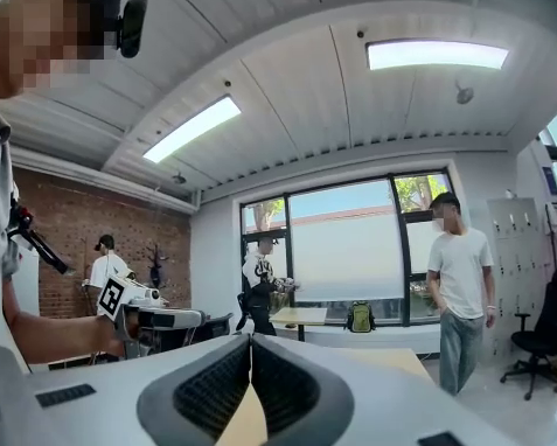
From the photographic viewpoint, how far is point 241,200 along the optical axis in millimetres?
3284

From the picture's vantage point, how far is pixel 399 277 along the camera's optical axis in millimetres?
2304

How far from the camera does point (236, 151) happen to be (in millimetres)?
2410

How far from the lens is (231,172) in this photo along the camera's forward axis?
2918 millimetres

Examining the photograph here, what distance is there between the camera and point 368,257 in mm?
2541

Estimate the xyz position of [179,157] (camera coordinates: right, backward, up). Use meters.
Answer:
(-1.399, -2.283, 1.002)

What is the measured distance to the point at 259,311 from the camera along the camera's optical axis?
1846mm

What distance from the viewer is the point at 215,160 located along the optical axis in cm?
253.7

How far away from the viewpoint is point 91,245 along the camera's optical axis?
1.657 meters

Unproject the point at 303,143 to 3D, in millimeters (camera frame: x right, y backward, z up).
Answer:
(351, -2397, 1100)

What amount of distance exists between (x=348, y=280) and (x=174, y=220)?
3.338 metres

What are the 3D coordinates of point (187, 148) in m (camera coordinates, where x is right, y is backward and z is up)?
(-1.199, -2.160, 1.048)

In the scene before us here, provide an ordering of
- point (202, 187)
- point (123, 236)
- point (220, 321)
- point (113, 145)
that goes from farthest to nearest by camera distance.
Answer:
point (202, 187)
point (123, 236)
point (113, 145)
point (220, 321)

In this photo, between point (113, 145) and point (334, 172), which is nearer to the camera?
point (113, 145)

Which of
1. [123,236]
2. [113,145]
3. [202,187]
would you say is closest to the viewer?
[113,145]

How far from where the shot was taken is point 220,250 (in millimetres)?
3129

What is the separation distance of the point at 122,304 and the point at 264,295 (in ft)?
6.245

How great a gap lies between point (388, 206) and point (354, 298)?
4.879 ft

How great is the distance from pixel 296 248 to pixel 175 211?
247.7cm

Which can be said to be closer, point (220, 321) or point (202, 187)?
point (220, 321)

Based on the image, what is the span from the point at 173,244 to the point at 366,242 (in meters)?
3.392

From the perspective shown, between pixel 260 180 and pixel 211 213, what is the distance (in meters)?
1.226

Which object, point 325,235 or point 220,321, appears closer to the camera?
point 220,321
